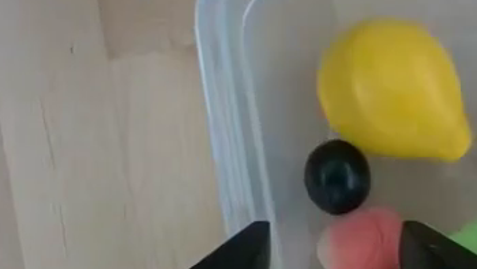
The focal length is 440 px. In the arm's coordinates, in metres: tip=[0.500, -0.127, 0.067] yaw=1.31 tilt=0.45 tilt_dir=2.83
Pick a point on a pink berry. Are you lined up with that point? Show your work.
Pink berry: at (359, 251)
Going straight down, the gripper lands at: (312, 231)
Error right in the image ≈ 0.013 m
Error up in the image ≈ -0.005 m
Image right, in the arm's axes = (cos(yaw), sin(yaw)) = (cos(1.31), sin(1.31)) = (0.258, 0.966)
Image up, in the arm's axes = (-sin(yaw), cos(yaw)) = (-0.966, 0.258)
Move = error right · image right + error up · image up = 0.013 · (0.258, 0.966) + (-0.005) · (-0.966, 0.258) = (0.008, 0.011) m
Target = tip + move = (0.500, -0.127) + (0.008, 0.011) = (0.508, -0.116) m
Distance to move = √(0.008² + 0.011²) = 0.014 m
Lined up (within 0.02 m)? 0.014 < 0.02, so yes
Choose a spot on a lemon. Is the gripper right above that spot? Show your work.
Lemon: at (391, 90)
Going straight down, the gripper lands at: (312, 231)
Error right in the image ≈ 0.021 m
Error up in the image ≈ 0.044 m
Image right, in the arm's axes = (cos(yaw), sin(yaw)) = (cos(1.31), sin(1.31)) = (0.258, 0.966)
Image up, in the arm's axes = (-sin(yaw), cos(yaw)) = (-0.966, 0.258)
Move = error right · image right + error up · image up = 0.021 · (0.258, 0.966) + 0.044 · (-0.966, 0.258) = (-0.037, 0.032) m
Target = tip + move = (0.500, -0.127) + (-0.037, 0.032) = (0.463, -0.095) m
Distance to move = √((-0.037)² + 0.032²) = 0.049 m
Lined up (within 0.02 m)? 0.049 ≥ 0.02, so no
